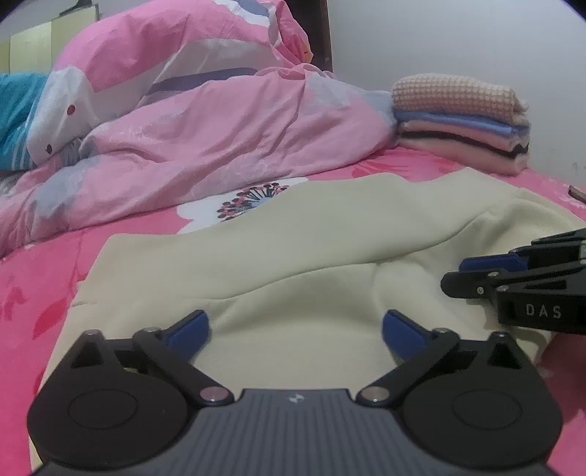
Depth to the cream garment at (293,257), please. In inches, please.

The camera is 7.0 in from the cream garment at (293,257).

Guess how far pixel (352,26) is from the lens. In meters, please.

Pixel (352,26) sits about 1.431 m away.

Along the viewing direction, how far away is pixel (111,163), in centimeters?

Depth: 38.4 cm.

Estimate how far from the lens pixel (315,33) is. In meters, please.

I'd estimate 1.708 m.

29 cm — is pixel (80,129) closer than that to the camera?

No

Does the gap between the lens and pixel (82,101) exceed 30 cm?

Yes

